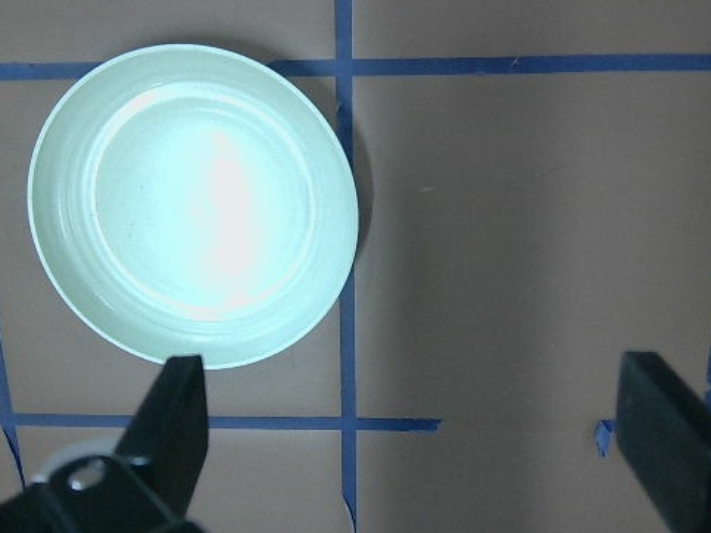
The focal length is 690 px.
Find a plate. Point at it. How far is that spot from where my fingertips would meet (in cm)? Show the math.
Where the fingertips would meet: pixel (410, 371), depth ≈ 15.9 cm
Plate: pixel (193, 205), depth ≈ 42.3 cm
Forward = object depth - fingertip depth = 42.3 - 15.9 = 26.4 cm
Right of the fingertips ≈ -11.4 cm
Down from the fingertips ≈ -3.8 cm
Total distance = √(forward² + right² + down²) = √(26.4² + (-11.4)² + (-3.8)²) = 29.0 cm
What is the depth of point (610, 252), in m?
0.42
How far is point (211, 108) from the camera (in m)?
0.41
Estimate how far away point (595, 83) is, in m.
0.40
